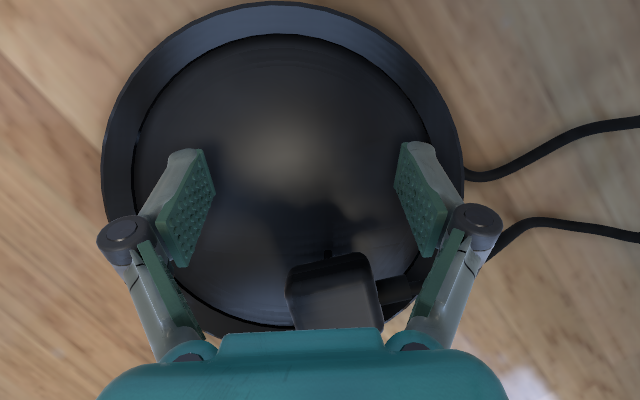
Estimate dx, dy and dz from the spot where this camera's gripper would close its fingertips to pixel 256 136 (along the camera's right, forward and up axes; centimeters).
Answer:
(-2.4, 1.5, 2.0)

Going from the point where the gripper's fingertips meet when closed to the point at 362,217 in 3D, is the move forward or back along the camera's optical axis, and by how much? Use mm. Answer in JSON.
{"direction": "forward", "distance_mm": 29}

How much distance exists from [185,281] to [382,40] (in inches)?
6.30

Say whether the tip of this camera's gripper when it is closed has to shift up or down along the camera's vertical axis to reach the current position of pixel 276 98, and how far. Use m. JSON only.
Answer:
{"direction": "up", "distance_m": 0.037}

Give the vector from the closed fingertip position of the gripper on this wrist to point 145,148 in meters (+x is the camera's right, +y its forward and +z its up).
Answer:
(-0.079, 0.016, 0.014)

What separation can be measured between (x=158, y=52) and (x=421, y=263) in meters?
0.165

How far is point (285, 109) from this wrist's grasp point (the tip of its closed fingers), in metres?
0.036

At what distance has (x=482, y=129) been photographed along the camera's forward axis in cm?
16.8

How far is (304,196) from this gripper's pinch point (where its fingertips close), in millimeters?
26

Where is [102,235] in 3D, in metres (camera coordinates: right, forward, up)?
(-0.065, 0.092, -0.011)

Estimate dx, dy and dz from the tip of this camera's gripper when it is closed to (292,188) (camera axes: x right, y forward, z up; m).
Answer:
(-0.007, 0.023, -0.005)

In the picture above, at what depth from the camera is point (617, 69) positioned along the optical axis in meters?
0.160

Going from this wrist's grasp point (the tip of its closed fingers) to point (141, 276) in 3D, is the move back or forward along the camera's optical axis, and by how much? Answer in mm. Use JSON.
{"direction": "back", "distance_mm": 53}

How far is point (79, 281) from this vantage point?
0.190 m

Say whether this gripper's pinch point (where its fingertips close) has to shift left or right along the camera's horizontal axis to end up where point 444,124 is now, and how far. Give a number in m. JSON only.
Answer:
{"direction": "right", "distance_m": 0.066}

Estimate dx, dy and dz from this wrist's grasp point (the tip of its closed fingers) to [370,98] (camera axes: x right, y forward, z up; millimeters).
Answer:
(31, 11, 37)

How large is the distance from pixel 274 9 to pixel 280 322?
163 mm

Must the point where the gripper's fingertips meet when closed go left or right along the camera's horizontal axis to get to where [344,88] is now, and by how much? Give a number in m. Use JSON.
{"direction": "right", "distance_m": 0.019}

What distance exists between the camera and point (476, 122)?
167mm

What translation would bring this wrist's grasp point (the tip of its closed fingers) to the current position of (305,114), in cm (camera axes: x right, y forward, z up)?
(0.0, 1.3, 3.0)
